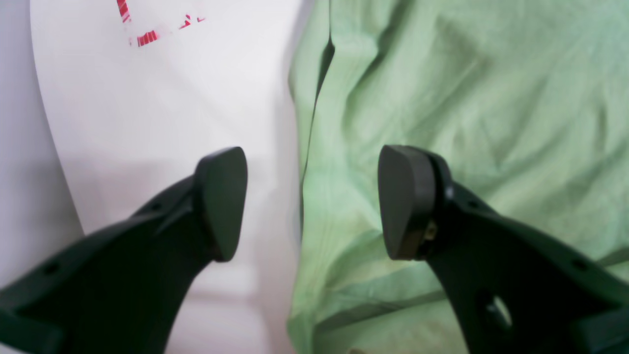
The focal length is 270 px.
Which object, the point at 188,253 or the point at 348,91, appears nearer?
the point at 188,253

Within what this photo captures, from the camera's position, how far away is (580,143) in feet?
0.504

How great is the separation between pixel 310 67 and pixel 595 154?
0.608 feet

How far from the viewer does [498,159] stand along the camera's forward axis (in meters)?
0.167

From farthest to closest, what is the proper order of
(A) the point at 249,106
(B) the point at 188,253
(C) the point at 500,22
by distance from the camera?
(A) the point at 249,106 > (C) the point at 500,22 > (B) the point at 188,253

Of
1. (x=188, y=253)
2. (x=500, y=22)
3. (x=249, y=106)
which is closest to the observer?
(x=188, y=253)

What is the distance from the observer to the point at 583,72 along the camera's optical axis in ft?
0.482

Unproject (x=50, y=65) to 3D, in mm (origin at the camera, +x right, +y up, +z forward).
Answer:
(-292, 124, 284)

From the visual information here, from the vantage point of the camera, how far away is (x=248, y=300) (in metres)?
0.254

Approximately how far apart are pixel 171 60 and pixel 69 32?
138 millimetres

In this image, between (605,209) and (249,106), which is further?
(249,106)

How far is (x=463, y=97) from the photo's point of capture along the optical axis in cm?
16.7

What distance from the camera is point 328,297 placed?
0.224 m

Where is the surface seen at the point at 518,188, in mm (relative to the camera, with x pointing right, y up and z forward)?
(125, -5, 167)

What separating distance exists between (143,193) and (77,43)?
0.541 feet

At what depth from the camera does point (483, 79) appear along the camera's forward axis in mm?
162

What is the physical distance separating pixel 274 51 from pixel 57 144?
294mm

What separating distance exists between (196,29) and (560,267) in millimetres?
266

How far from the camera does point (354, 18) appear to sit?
18.0 centimetres

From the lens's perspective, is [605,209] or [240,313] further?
[240,313]

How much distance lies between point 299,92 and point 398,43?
76 mm

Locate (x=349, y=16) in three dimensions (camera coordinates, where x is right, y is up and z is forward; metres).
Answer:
(0.020, 0.111, 0.181)

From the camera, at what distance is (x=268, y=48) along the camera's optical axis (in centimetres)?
20.3
